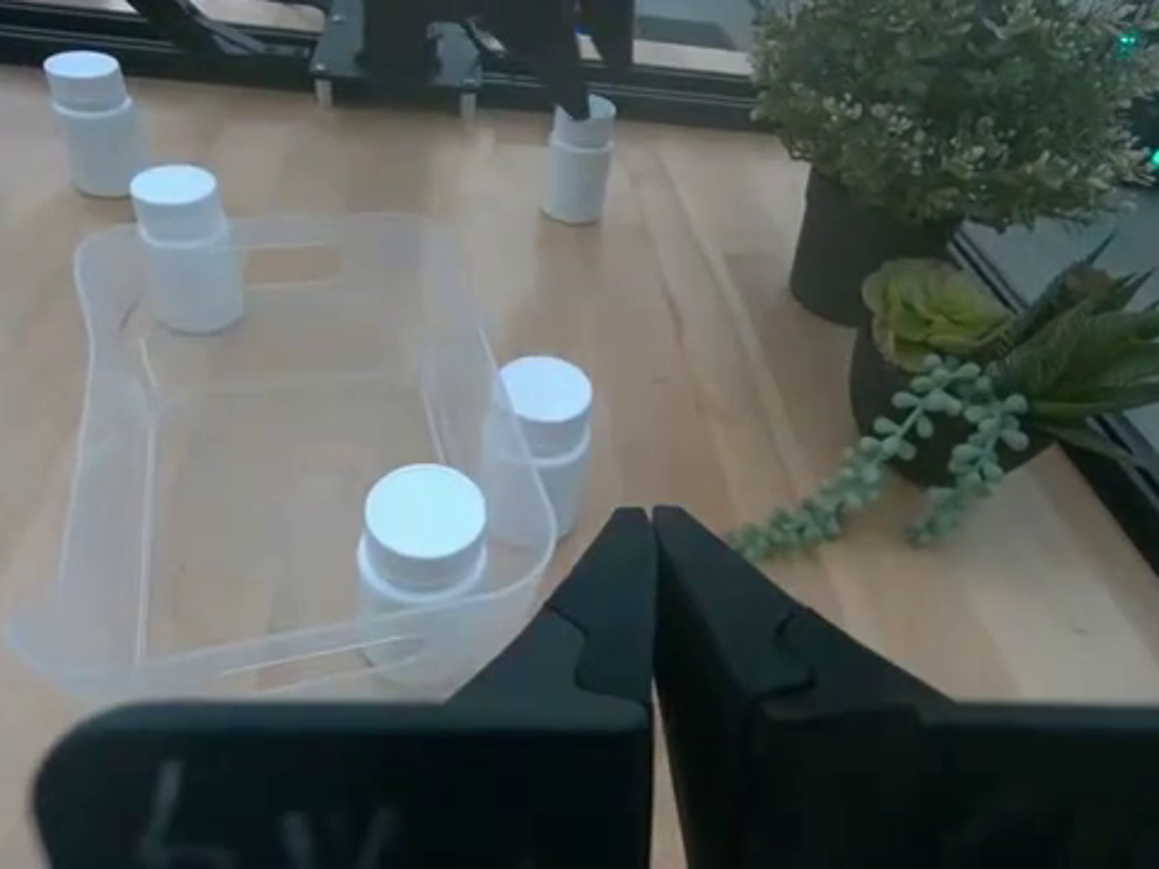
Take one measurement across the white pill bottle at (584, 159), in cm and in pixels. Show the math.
Real span ≈ 4.0 cm
Edge pixels: (546, 153), (610, 164)
Span in pixels = √((610 - 546)² + (164 - 153)²) = 65 px
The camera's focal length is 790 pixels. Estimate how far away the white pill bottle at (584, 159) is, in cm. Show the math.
Depth = focal length × real span / span in pixels = 790 × 4.0 / 65 = 48.6 cm
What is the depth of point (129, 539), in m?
0.292
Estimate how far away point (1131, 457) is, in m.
0.376
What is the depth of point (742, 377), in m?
0.418
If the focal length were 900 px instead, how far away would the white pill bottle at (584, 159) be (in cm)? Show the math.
Depth = focal length × real span / span in pixels = 900 × 4.0 / 65 = 55.4 cm
